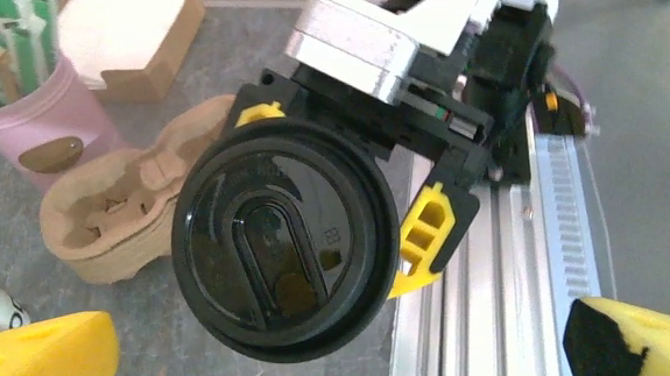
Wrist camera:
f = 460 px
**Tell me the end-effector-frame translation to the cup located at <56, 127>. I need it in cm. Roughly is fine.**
left: 27 cm, down: 9 cm, forward: 32 cm

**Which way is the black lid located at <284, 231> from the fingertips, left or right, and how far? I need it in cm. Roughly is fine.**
left: 2 cm

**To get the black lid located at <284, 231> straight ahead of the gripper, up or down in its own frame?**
down

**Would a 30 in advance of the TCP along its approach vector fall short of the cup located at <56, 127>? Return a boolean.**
false

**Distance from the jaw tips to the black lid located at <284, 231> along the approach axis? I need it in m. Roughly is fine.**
0.06 m

